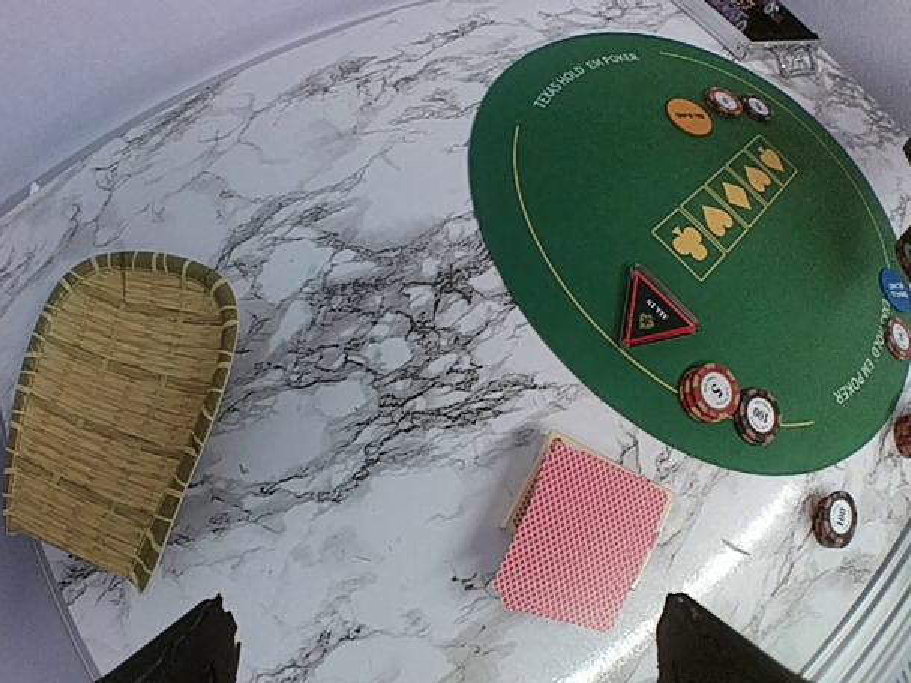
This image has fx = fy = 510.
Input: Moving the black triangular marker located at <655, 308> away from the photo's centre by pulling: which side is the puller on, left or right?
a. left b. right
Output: b. right
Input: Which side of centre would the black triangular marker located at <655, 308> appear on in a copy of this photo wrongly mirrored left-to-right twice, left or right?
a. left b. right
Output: b. right
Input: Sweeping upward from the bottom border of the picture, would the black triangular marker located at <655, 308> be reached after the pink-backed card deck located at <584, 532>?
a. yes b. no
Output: a. yes
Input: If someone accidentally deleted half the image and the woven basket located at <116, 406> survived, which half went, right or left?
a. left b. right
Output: b. right
